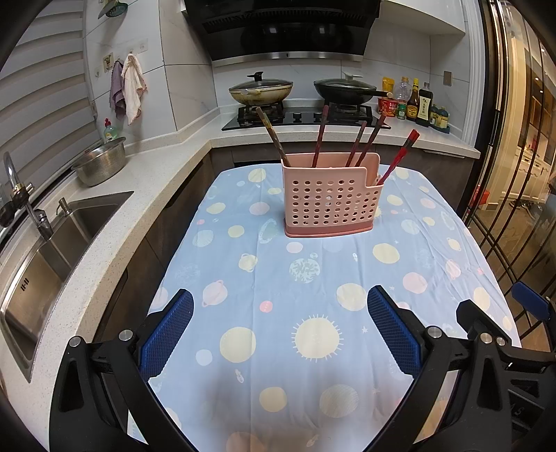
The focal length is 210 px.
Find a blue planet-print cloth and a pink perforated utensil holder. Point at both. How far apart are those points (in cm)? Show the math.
Blue planet-print cloth: at (280, 361), depth ≈ 23.6 cm
Pink perforated utensil holder: at (329, 200), depth ≈ 35.6 cm
Offset in the image plane ≈ 23.4 cm
Depth offset = 35.6 − 23.6 = 12.0 cm
Straight-line distance = √(offset in the image plane² + depth offset²) = √(23.4² + 12.0²) = 26.3 cm
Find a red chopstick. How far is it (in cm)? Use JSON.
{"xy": [414, 135], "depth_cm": 28.8}
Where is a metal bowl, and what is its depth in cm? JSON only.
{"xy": [99, 163], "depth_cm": 56.0}
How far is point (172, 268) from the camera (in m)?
0.365
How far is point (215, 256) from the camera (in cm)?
38.1
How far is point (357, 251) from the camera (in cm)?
37.0
